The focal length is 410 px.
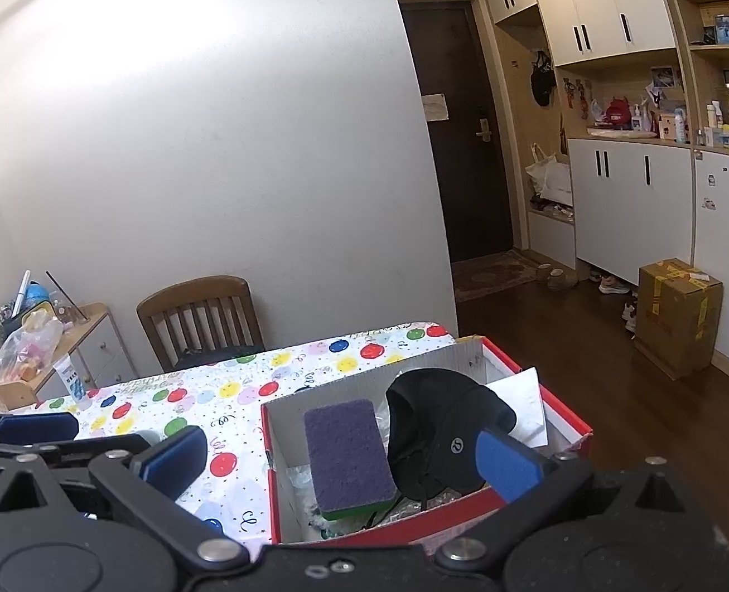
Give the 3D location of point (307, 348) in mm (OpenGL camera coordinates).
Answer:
(-108, -99, -783)

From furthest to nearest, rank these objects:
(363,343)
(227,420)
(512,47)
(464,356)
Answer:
(512,47) → (363,343) → (227,420) → (464,356)

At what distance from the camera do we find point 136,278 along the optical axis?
133.3 centimetres

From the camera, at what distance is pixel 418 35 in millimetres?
2615

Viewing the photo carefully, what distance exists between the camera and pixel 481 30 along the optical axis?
2614mm

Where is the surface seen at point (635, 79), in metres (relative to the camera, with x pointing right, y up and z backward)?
(1.580, 1.298, -1.802)

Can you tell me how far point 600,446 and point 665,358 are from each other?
0.62 m

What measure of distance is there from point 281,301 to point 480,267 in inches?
77.38

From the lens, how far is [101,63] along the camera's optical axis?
1067 mm

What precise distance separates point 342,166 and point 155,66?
74.9 cm

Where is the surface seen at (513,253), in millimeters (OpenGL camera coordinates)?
(1183, 348, -3148)

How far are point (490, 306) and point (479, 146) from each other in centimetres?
129.8

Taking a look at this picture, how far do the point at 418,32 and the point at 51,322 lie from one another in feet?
9.56

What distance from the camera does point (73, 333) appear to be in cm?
114.6

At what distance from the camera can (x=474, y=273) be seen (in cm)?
293.8

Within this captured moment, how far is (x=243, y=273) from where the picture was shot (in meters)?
1.41

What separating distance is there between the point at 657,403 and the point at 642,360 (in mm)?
331

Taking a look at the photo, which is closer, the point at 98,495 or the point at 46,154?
the point at 98,495

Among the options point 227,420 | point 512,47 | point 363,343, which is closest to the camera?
point 227,420

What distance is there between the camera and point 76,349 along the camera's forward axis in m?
1.05

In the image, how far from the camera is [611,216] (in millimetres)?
2039

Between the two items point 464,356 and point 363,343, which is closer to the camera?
point 464,356

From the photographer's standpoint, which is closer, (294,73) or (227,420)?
(227,420)
